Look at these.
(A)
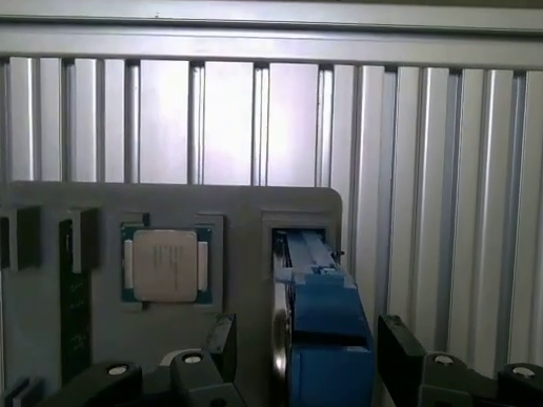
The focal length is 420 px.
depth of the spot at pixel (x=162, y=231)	9 inches
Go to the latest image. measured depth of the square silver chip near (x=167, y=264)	9 inches
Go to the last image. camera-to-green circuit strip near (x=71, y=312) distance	9 inches
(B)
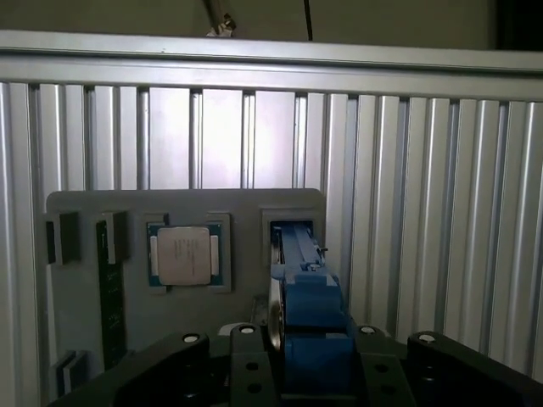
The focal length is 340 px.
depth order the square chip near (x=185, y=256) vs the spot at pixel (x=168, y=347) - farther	the square chip near (x=185, y=256)
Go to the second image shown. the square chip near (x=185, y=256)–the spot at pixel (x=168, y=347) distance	5 inches
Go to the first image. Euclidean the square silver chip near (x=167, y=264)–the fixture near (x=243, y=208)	2 inches
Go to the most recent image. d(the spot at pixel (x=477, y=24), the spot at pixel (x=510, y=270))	39 inches
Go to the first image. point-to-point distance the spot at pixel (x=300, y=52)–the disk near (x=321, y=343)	7 inches
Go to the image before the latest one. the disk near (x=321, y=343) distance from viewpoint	4 inches
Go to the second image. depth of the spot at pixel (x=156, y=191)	9 inches
